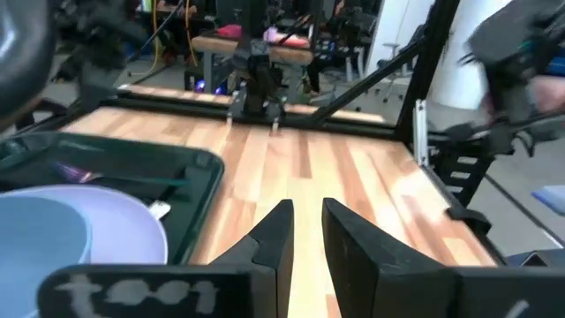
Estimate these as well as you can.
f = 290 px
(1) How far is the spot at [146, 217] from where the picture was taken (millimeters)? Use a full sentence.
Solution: In camera coordinates, the spot at [146, 217] has a depth of 318 mm.
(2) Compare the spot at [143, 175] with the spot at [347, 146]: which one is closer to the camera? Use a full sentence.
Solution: Between the spot at [143, 175] and the spot at [347, 146], the one more in the foreground is the spot at [143, 175].
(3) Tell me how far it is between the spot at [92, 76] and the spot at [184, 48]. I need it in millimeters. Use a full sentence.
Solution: Measured point to point, the spot at [92, 76] and the spot at [184, 48] are 4009 mm apart.
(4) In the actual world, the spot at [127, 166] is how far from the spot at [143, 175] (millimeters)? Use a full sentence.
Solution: The spot at [143, 175] lies at a distance from the spot at [127, 166] of about 40 mm.
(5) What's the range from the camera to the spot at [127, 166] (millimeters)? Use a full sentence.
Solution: The depth of the spot at [127, 166] is 444 mm.
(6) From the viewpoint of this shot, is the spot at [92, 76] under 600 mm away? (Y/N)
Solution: Y
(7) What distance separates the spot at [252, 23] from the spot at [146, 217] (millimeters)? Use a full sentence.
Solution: Between the spot at [252, 23] and the spot at [146, 217], the distance is 436 mm.
